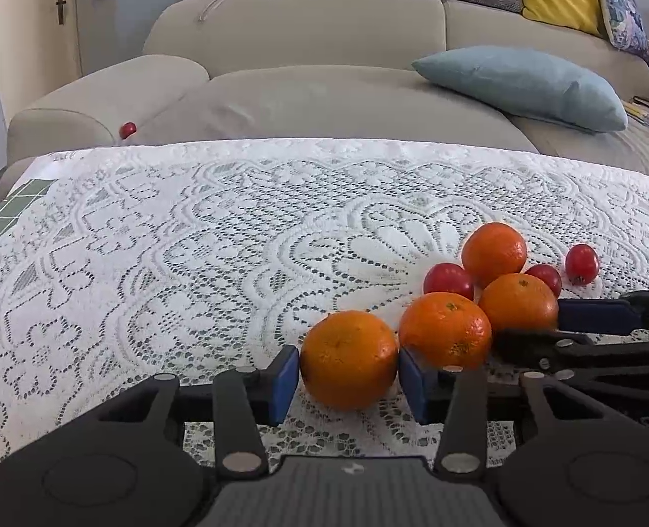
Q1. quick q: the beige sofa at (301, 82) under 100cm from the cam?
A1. yes

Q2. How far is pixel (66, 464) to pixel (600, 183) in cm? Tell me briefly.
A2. The direct distance between pixel (66, 464) and pixel (600, 183) works out to 56.1cm.

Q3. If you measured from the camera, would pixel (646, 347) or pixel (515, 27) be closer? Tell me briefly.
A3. Between pixel (646, 347) and pixel (515, 27), the one that comes first in depth is pixel (646, 347).

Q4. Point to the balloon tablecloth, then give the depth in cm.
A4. I'd need a view that shows the balloon tablecloth, and this one doesn't.

